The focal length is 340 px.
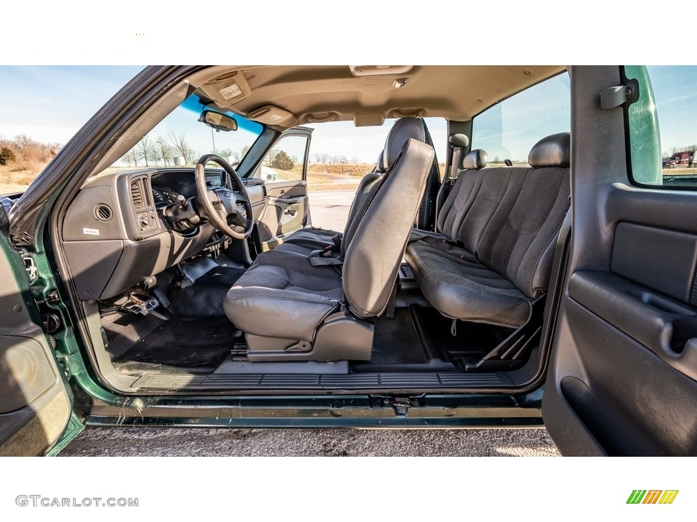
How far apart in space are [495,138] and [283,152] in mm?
1875

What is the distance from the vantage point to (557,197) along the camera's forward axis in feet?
5.24

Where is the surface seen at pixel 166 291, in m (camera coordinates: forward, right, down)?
(2.20, -1.16, 0.20)

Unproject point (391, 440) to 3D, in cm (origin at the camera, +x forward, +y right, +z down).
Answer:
(147, 18, 77)

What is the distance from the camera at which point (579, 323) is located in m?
1.06

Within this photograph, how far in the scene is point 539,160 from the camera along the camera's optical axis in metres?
1.67

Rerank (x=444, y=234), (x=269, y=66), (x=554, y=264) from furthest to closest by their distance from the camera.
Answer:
(x=444, y=234), (x=269, y=66), (x=554, y=264)

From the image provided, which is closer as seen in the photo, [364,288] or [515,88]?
[364,288]

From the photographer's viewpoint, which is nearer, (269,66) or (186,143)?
(269,66)

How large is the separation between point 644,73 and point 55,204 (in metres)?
1.98

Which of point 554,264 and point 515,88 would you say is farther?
point 515,88

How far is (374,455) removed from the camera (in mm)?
1398

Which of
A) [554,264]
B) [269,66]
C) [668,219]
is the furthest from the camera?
[269,66]

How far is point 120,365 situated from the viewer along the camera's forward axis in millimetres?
1571

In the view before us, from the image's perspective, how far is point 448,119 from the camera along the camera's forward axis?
126 inches

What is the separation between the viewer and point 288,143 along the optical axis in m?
3.28

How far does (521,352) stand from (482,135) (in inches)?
82.9

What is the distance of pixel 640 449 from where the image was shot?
2.83ft

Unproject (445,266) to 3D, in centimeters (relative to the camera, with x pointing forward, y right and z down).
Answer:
(189, 53, 3)

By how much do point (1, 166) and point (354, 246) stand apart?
241 centimetres

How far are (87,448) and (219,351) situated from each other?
2.04ft

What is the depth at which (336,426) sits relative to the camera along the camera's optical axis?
4.18ft

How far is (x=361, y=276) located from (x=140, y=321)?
1.40 m
